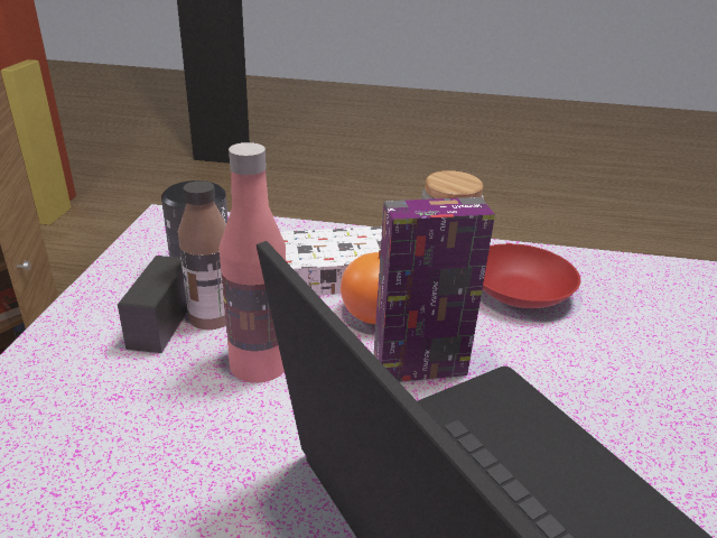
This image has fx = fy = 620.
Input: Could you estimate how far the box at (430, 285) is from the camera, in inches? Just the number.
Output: 22.3
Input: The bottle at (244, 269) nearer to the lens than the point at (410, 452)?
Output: No
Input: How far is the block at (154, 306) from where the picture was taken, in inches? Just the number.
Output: 24.2
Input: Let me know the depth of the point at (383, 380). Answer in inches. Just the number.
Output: 11.7
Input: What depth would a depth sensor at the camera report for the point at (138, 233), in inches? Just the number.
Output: 33.9
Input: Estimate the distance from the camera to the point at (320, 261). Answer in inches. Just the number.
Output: 29.0
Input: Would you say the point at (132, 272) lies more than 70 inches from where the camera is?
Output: No
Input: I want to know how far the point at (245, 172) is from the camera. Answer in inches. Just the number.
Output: 20.2
